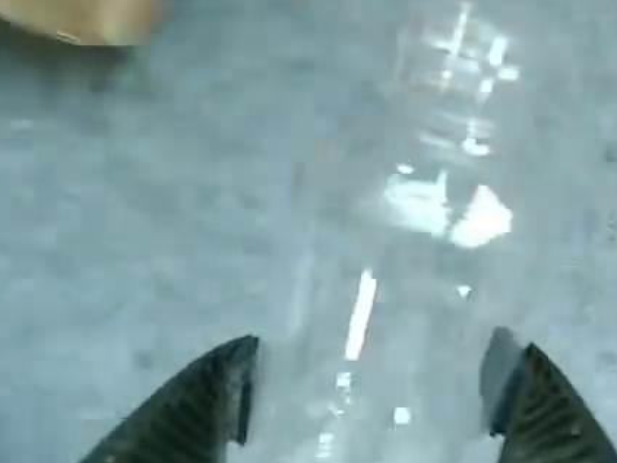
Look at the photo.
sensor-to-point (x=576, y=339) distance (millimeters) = 224
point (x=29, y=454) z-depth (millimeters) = 228
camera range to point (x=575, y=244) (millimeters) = 216
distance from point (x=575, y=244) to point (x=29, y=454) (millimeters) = 196
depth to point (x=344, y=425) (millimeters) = 216
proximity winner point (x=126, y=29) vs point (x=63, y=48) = point (x=126, y=29)
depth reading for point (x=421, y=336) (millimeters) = 211
